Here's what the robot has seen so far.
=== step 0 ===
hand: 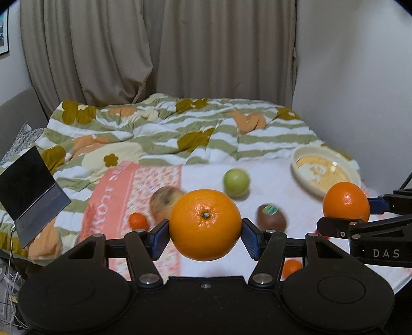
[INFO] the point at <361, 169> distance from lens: 780 millimetres.
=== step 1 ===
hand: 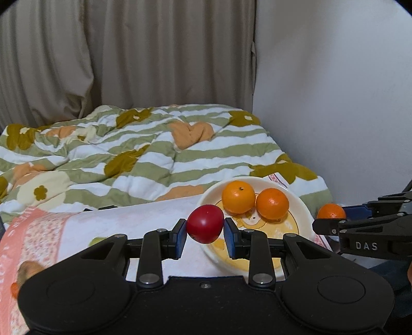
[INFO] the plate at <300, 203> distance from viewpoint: 321 millimetres.
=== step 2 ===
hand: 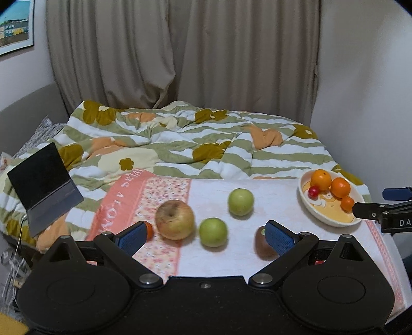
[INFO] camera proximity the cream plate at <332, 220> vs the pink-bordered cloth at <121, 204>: The cream plate.
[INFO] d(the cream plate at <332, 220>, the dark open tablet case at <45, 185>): 1055 millimetres.
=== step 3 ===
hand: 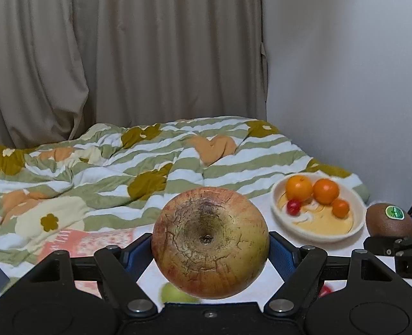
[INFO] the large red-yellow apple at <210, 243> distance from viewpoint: 120 millimetres.
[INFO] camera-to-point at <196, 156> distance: 936 millimetres.
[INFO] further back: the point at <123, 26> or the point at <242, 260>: The point at <123, 26>.
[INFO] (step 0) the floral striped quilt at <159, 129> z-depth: 917 millimetres.
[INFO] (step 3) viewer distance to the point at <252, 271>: 117 millimetres.
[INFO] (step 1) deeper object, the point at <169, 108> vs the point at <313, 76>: The point at <169, 108>.
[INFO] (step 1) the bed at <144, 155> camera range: 707 millimetres.
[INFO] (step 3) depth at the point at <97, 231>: 654 millimetres.
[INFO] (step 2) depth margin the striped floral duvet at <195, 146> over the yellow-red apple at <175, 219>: 622 millimetres.
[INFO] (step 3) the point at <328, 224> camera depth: 406 millimetres.
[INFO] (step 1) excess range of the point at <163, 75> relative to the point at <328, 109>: 494 millimetres.
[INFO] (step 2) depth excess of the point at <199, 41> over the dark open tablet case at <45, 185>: 462 millimetres.
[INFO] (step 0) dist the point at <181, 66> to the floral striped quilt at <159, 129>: 699 millimetres.
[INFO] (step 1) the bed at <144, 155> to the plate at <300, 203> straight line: 577 millimetres.
